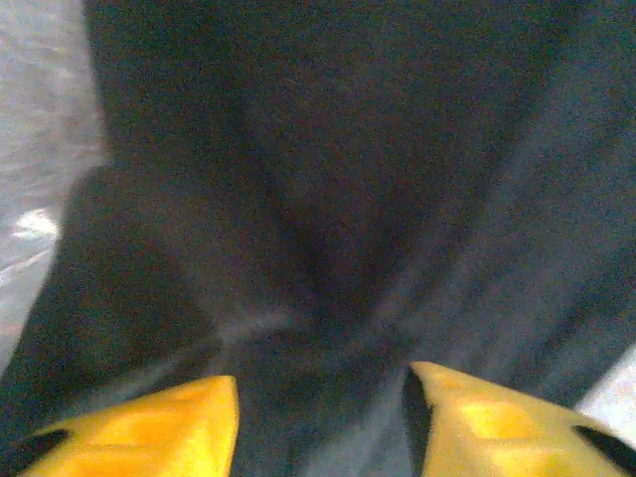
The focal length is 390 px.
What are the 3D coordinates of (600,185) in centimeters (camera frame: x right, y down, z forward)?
(10.1, -1.9, 13.5)

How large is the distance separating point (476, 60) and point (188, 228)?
0.085 metres

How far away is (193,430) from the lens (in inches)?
2.71

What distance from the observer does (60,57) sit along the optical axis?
0.240ft

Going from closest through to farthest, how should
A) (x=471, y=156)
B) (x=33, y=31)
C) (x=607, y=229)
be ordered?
(x=33, y=31) < (x=471, y=156) < (x=607, y=229)

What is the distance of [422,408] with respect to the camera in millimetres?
83

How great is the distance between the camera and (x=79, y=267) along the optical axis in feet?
0.299

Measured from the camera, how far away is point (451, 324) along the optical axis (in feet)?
0.465

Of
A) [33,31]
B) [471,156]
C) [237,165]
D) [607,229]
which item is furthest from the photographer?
[607,229]

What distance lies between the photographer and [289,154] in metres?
0.095

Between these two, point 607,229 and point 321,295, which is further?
point 607,229

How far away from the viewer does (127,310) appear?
9.9 cm

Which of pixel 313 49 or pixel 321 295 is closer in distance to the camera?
pixel 313 49

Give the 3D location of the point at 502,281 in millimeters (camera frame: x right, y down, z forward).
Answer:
(68, 15, 141)

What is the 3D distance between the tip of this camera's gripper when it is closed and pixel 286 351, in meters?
0.029

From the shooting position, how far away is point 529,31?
10.1 cm

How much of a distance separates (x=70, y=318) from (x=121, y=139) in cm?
4.7

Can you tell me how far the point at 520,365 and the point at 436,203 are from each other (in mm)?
99

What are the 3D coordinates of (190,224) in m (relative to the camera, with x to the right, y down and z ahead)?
(-0.030, -0.004, 0.095)

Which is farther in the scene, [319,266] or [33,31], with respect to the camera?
[319,266]

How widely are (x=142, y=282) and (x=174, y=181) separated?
0.091 ft

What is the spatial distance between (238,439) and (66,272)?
0.248 ft

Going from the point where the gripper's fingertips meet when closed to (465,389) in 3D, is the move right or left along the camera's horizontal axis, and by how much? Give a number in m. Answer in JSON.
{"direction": "right", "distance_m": 0.029}

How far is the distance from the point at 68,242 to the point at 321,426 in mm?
103

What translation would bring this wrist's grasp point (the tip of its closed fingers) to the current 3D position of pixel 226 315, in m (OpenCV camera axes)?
(-0.026, -0.013, 0.016)

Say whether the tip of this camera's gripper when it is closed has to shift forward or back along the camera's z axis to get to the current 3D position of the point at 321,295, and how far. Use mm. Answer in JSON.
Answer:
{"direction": "forward", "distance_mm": 24}

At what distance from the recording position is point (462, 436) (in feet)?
0.204
